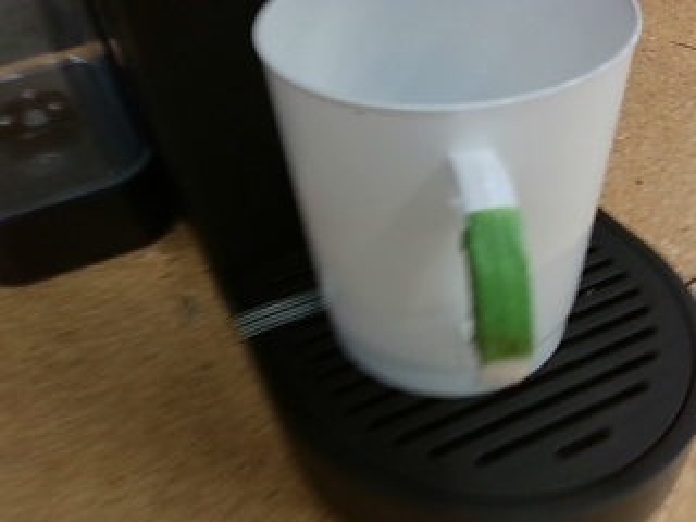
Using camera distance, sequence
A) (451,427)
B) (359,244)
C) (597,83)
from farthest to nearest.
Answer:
(451,427), (359,244), (597,83)

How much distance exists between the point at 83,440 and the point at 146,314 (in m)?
0.050

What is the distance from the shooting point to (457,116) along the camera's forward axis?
0.105 meters

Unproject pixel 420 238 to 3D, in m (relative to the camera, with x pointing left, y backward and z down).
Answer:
(-0.012, -0.126, -0.004)

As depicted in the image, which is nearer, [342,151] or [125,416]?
[342,151]

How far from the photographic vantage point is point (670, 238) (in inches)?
9.47

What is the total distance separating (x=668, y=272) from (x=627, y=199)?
0.079 m

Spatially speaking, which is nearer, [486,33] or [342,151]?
[342,151]

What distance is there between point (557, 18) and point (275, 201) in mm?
90

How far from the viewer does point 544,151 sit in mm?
114

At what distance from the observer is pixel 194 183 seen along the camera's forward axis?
18.1 cm

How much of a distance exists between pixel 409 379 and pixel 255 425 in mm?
58

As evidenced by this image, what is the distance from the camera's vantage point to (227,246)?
197 mm

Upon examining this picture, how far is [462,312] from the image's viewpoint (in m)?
0.140

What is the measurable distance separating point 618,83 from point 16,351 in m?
0.203

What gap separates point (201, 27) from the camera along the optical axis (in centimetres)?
15.5

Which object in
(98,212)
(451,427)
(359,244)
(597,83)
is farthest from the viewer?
(98,212)

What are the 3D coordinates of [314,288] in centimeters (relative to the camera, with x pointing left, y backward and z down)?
(1.3, -19.4, 0.8)

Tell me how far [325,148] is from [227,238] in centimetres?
8.3

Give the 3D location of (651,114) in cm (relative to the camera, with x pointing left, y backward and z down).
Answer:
(-13.1, -30.1, -6.6)

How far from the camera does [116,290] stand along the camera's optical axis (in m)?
0.244

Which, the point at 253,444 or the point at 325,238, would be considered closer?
the point at 325,238

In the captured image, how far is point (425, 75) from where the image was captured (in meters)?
0.171
